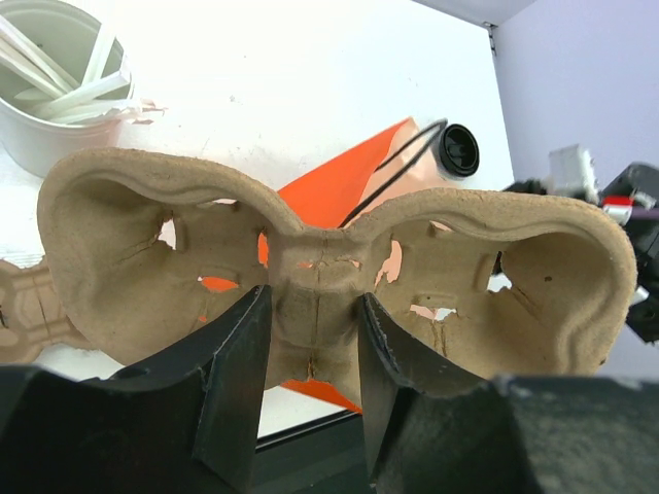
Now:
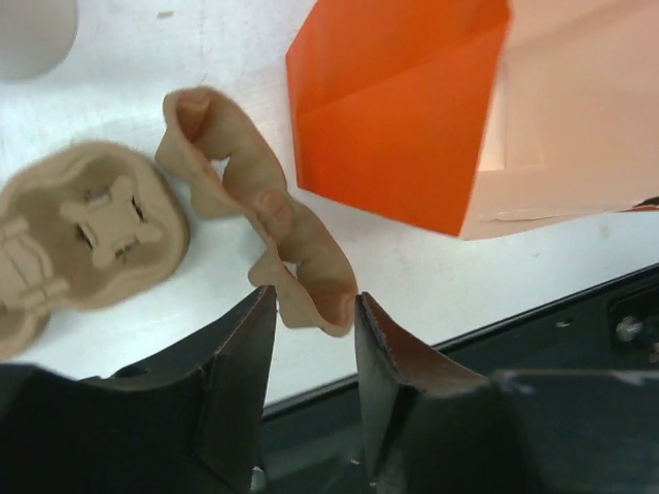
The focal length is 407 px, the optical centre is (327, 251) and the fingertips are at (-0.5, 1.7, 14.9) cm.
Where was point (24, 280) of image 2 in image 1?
[43, 317]
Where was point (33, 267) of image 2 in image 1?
[54, 309]
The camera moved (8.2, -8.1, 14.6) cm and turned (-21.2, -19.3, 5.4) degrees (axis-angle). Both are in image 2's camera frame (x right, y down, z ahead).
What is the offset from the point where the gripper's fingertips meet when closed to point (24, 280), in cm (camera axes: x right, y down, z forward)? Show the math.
Same point in image 1: (43, 317)
Lens distortion: small
With the camera's turn undone = (43, 317) rotated by (21.2, 19.3, -5.4) degrees = (214, 182)
Shift in x = 214 - 24 = 190 px
Pixels from centre = 214 - 327 = -113 px
Depth = (focal length * move right - pixels from centre * move ahead) / shift = (407 * 8.2 - (-113) * 14.6) / 190 = (3337.4 - (-1649.8)) / 190 = 4987.2 / 190 = 26.2 cm
Right of the camera ~ -19.8 cm
Down from the camera ~ 1.9 cm
Offset = (right, down, depth) - fingertips = (-19.8, 1.9, 26.2) - (-0.5, 1.7, 14.9) = (-19.3, 0.2, 11.3) cm
Would closing now pinch that exact spot? no
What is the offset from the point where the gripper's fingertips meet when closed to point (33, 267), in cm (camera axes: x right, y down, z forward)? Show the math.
Same point in image 1: (54, 309)
Lens distortion: small
With the camera's turn undone = (54, 309) rotated by (21.2, 19.3, -5.4) degrees = (220, 174)
Shift in x = 220 - 33 = 187 px
Pixels from centre = 220 - 327 = -107 px
Depth = (focal length * move right - pixels from centre * move ahead) / shift = (407 * 8.2 - (-107) * 14.6) / 187 = (3337.4 - (-1562.2)) / 187 = 4899.6 / 187 = 26.2 cm
Right of the camera ~ -19.2 cm
Down from the camera ~ 1.0 cm
Offset = (right, down, depth) - fingertips = (-19.2, 1.0, 26.2) - (-0.5, 1.7, 14.9) = (-18.7, -0.7, 11.3) cm
Would closing now pinch that exact spot? no
